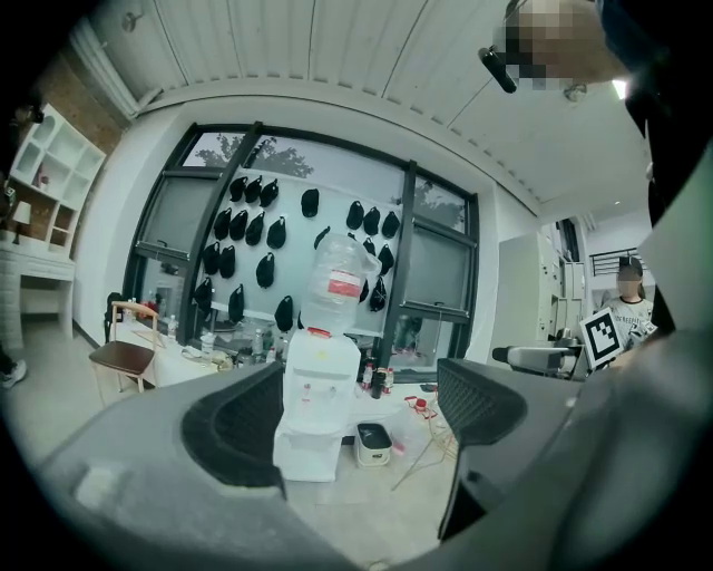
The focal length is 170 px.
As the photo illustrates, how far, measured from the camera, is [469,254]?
1.618 m

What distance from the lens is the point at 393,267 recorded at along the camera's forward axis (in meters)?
1.410

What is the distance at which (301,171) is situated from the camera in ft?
4.347

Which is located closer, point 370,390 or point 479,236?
point 370,390

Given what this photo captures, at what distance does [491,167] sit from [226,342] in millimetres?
3157

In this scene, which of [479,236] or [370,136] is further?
[479,236]

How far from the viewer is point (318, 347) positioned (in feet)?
2.090

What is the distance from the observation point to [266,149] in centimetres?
126.4

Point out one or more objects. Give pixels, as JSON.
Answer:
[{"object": "water bottle", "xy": [340, 279]}]

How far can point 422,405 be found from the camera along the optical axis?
0.835 meters

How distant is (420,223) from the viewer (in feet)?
4.714

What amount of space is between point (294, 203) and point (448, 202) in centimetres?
160.8

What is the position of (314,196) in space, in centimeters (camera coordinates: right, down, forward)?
(-35.9, -69.6, 127.4)

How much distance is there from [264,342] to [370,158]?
1.957 meters

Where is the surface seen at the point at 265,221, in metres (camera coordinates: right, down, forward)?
(-0.751, -0.487, 1.221)

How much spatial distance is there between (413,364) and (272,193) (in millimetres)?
2037

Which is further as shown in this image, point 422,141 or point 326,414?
point 422,141

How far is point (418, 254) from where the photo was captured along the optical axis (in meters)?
1.473
